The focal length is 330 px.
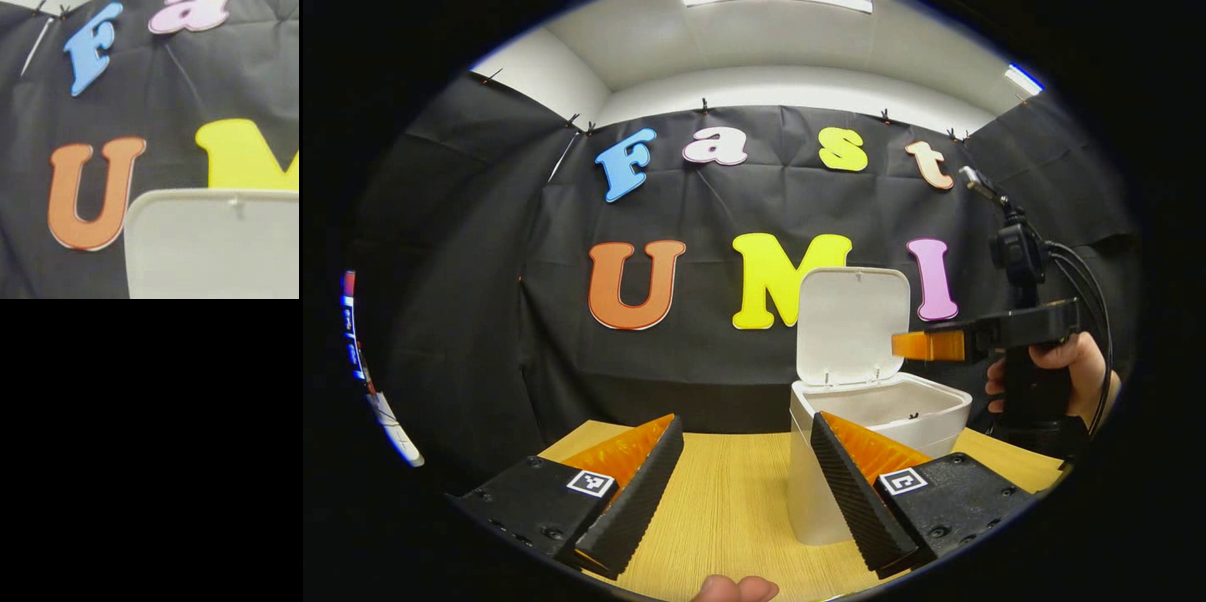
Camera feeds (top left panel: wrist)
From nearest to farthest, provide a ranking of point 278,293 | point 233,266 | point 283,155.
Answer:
1. point 278,293
2. point 233,266
3. point 283,155

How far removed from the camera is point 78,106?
0.926m

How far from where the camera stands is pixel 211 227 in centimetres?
21.9

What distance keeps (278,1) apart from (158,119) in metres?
0.425

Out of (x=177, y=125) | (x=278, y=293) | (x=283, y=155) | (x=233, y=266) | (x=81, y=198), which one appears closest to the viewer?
(x=278, y=293)

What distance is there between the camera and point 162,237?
9.38 inches

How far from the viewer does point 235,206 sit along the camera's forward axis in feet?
0.693

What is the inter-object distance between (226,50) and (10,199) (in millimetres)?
778

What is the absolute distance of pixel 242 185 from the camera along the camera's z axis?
564 mm

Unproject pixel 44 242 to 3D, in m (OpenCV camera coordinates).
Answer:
(-0.305, 0.264, 0.840)

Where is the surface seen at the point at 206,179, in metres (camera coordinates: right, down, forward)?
(0.110, 0.066, 0.613)

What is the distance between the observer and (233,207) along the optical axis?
0.697ft

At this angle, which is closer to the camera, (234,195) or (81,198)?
(234,195)

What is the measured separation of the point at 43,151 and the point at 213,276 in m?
0.838

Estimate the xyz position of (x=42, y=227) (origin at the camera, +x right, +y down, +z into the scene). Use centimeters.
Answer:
(-31.5, 22.1, 86.0)

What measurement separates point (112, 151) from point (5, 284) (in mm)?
619

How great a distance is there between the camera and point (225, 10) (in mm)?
729

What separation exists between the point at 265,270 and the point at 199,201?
0.073 meters

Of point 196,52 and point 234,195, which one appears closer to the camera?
point 234,195

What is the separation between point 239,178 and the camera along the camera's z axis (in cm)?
57.1

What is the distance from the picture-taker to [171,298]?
0.753ft

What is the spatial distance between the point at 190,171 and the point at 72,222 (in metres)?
0.358
